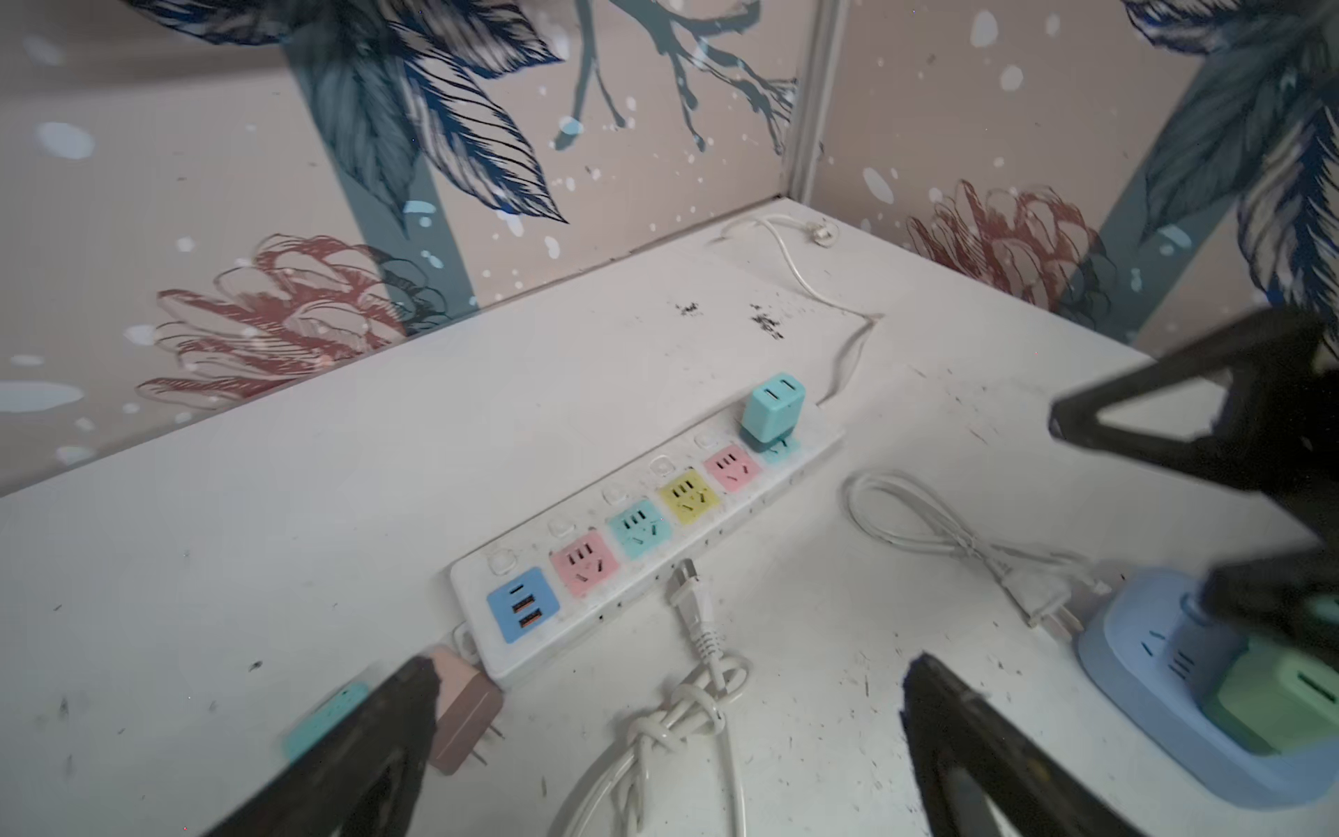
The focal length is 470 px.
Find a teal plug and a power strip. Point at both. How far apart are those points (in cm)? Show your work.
Teal plug: pixel (778, 399), depth ~ 34.1 cm
Power strip: pixel (546, 582), depth ~ 29.1 cm
Difference across the image ~ 18.9 cm
Depth difference = 34.1 - 29.1 = 5.0 cm
Distance = sqrt(difference across the image**2 + depth difference**2) = sqrt(18.9**2 + 5.0**2) = 19.6 cm
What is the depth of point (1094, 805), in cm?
6.0
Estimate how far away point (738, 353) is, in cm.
49.8
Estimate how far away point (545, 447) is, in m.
0.41
